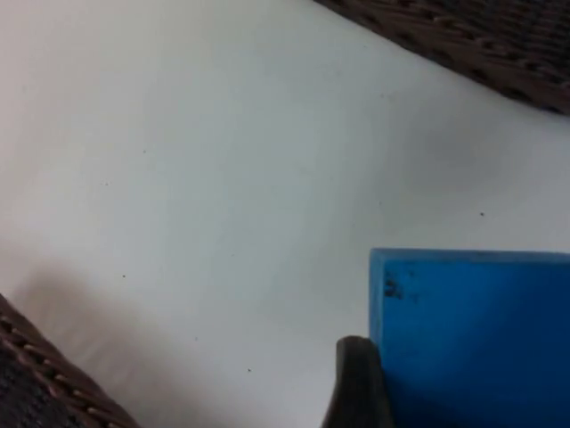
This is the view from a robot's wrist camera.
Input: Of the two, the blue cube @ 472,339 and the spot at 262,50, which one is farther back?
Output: the spot at 262,50
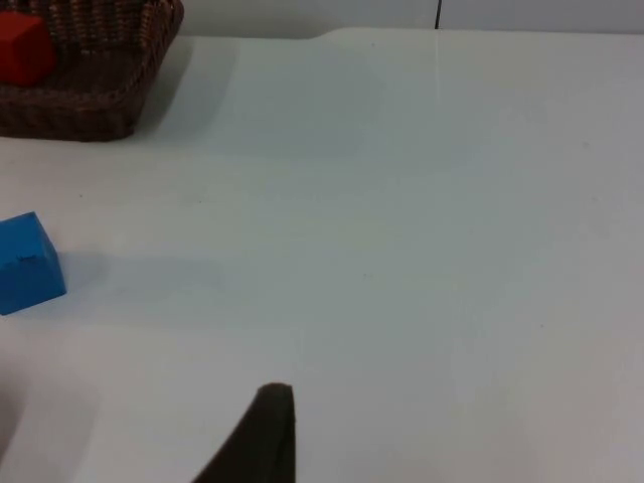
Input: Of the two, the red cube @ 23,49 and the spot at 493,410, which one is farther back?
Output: the red cube @ 23,49
